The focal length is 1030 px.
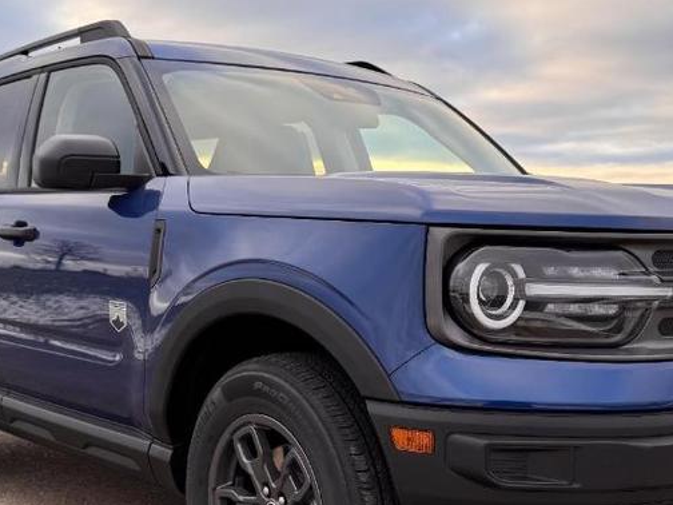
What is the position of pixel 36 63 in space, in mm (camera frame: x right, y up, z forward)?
(-1265, 793, 4477)

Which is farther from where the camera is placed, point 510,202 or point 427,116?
point 427,116

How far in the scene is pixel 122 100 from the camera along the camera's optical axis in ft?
12.4

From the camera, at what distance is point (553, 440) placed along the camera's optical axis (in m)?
2.26

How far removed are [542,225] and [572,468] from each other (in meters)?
0.56

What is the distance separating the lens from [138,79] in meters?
3.68

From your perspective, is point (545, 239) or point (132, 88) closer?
point (545, 239)

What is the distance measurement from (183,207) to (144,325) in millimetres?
397

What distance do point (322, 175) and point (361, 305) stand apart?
2.09 ft

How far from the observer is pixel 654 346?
2374 mm

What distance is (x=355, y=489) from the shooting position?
252 centimetres

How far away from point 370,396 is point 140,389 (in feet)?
3.58

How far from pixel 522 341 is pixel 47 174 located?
1706 millimetres

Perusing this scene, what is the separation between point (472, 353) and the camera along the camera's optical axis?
7.70 ft

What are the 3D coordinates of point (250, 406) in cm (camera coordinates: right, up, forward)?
(-24, -43, 285)

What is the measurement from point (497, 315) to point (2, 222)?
249 cm

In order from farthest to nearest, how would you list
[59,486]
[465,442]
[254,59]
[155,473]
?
[59,486]
[254,59]
[155,473]
[465,442]

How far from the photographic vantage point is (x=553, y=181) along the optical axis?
314 centimetres

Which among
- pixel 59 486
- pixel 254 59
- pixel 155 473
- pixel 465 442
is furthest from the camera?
pixel 59 486

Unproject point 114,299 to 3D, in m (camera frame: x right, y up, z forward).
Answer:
(-0.73, -0.16, 3.39)

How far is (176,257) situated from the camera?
314 cm

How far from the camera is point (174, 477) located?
325 cm

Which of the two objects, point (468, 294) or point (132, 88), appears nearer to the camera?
point (468, 294)
